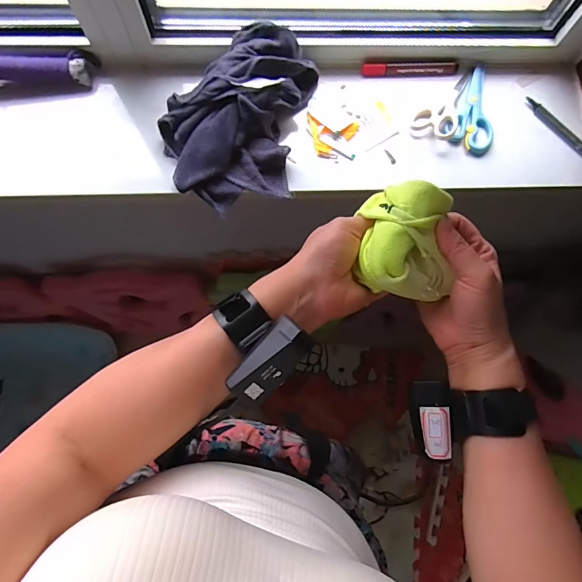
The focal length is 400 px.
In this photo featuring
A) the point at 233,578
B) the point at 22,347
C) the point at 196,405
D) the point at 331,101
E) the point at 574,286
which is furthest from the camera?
the point at 22,347

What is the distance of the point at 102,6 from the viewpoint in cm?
44.5

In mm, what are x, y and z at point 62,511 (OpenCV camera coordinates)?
(-137, 133, 240)

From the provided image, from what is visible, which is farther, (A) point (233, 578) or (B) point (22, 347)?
(B) point (22, 347)

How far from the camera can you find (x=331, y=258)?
0.334m

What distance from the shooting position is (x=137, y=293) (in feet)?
3.000

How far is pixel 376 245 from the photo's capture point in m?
0.333

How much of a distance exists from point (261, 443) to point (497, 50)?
1.893 ft

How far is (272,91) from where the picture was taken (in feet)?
1.530

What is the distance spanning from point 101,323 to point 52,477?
3.086ft

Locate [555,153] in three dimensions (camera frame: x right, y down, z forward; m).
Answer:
(0.341, -0.177, 0.511)

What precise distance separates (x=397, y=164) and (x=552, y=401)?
82.5cm

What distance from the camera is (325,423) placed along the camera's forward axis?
1.345 meters

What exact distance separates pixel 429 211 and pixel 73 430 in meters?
0.314

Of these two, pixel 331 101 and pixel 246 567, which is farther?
pixel 331 101

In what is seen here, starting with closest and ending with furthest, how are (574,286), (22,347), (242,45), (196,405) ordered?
(196,405) → (242,45) → (574,286) → (22,347)

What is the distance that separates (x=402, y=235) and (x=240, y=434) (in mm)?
259

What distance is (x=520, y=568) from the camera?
0.293 metres

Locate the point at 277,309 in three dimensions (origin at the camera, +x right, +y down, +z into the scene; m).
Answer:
(-0.011, 0.015, 0.326)

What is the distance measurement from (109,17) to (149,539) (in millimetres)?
525

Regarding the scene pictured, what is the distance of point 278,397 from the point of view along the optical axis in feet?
4.394

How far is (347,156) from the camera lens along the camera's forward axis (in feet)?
1.643
